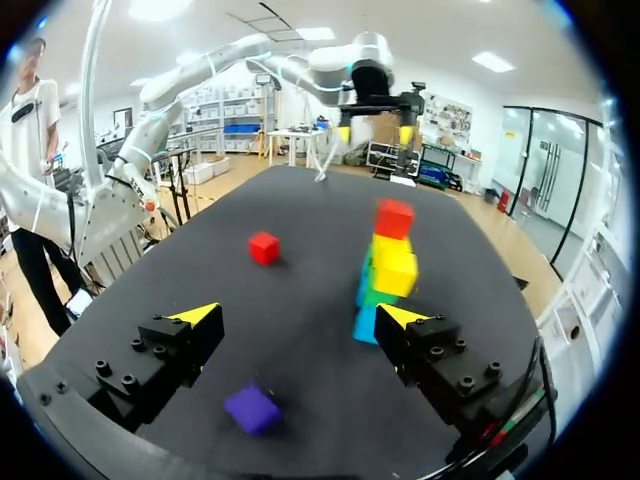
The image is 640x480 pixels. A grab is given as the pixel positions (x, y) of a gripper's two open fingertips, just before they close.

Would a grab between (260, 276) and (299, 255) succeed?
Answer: No

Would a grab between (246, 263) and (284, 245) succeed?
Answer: Yes

